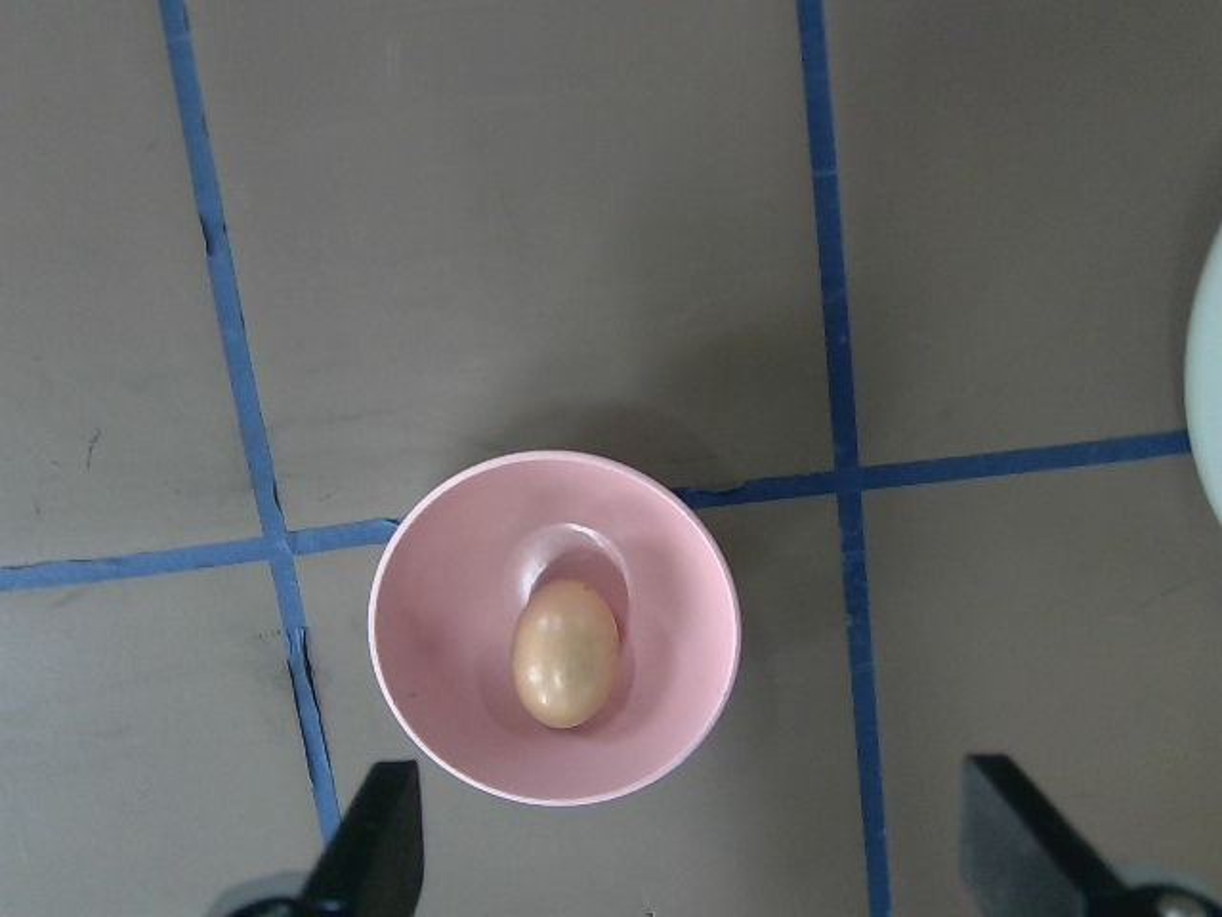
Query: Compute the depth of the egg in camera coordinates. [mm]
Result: 341 mm
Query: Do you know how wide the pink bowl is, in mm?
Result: 132 mm
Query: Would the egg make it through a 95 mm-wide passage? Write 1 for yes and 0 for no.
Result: 1
